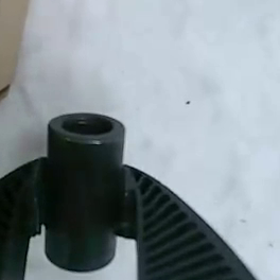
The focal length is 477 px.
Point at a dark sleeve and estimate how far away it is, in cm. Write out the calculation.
Position in the image: (85, 165)
Edge pixels: (75, 270), (94, 113)
Span in the image = √((94 − 75)² + (270 − 113)²) = 158 px
Physical span ≈ 3.9 cm
Distance = focal length × physical span ÷ span in the image = 477 × 3.9 ÷ 158 = 11.8 cm
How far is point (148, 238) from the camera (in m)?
0.097
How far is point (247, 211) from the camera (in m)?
0.132
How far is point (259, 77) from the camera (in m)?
0.123
